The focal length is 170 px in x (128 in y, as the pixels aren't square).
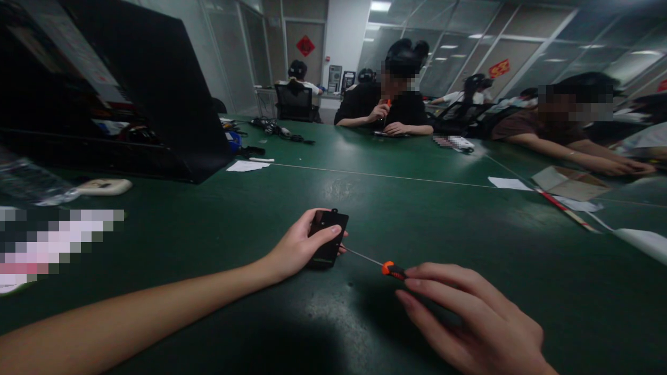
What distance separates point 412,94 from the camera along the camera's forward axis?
988mm

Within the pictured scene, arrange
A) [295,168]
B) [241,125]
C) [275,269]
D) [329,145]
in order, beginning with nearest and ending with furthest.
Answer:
[275,269], [295,168], [329,145], [241,125]

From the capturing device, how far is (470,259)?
30.4cm

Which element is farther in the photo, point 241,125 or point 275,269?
point 241,125

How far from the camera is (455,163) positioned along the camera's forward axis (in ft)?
2.24

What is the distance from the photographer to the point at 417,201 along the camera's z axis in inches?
17.01

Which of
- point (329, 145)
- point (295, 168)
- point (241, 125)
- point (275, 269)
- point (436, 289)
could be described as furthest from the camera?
point (241, 125)

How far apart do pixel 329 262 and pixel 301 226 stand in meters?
0.08

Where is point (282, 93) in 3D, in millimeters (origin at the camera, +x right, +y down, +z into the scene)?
(-631, -1548, 2077)

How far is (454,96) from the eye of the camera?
221.6 cm

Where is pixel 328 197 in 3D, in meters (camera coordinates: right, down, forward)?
(-0.014, 0.034, 0.414)

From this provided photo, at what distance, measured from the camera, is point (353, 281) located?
0.26 metres

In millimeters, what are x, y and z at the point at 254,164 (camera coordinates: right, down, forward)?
(-248, -95, 519)

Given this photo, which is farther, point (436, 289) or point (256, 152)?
point (256, 152)

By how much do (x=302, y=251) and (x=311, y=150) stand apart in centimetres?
54.0

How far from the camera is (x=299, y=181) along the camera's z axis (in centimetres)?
46.4

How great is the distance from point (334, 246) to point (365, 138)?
0.79 m

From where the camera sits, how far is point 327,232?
0.23m

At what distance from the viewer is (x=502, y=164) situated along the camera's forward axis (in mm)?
720

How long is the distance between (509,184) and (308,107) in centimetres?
229.9

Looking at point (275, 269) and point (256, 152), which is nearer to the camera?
point (275, 269)

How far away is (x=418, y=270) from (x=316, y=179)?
37.4 cm

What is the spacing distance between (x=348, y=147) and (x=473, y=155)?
1.879 feet
